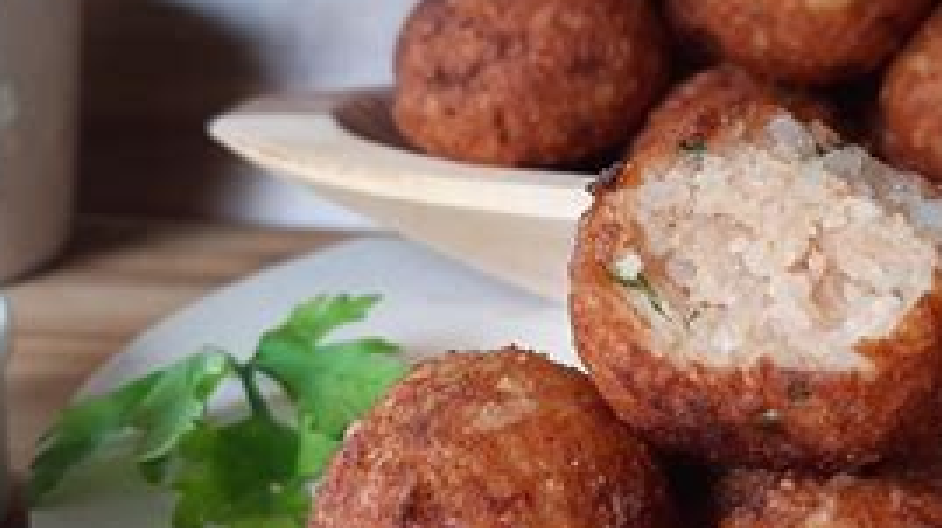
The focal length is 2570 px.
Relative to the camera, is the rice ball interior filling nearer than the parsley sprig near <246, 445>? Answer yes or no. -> Yes
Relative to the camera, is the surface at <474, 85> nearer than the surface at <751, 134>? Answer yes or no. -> No
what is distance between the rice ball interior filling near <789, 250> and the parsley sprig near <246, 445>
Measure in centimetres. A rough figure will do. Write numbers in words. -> Nine centimetres
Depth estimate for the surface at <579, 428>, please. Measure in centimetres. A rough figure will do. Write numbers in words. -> Twenty-seven centimetres
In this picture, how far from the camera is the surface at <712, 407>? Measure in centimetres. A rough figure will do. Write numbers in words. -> Twenty-five centimetres
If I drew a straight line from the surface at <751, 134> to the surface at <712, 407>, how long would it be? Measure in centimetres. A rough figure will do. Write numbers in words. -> Three centimetres
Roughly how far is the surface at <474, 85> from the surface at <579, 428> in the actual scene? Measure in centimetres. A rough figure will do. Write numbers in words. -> Nine centimetres
